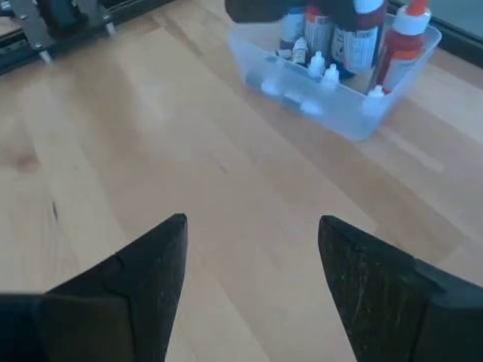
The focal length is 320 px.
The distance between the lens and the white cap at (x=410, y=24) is 11 inches.
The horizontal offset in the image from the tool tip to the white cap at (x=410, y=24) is 6 inches right.
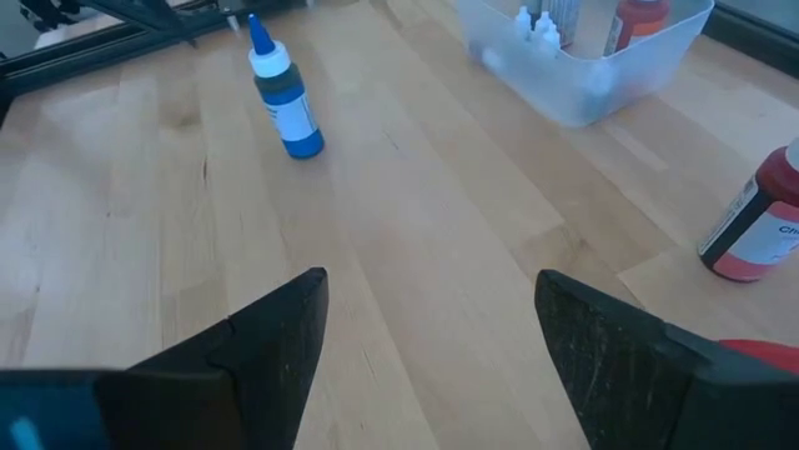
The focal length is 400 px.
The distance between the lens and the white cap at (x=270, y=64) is 12 inches.
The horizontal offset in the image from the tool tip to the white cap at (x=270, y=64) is 4 inches left.
